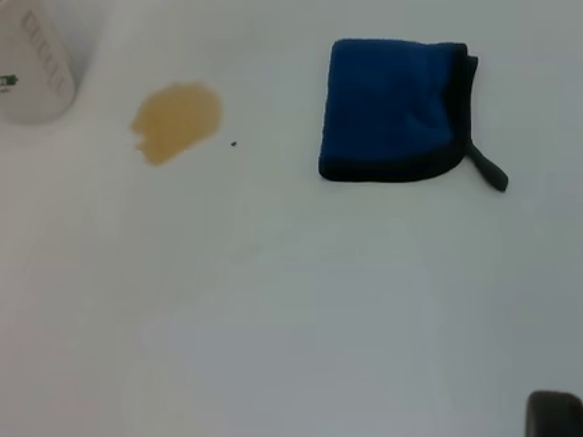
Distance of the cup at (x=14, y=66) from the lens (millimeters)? Roughly 552 mm.
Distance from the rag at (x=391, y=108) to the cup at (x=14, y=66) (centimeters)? Roughly 25.3 cm.
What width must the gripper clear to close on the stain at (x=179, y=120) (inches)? Roughly 2.6 in.
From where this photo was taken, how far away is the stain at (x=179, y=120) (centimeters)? Roughly 60.8 cm.
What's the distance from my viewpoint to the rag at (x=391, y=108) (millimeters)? Roughly 597 mm.
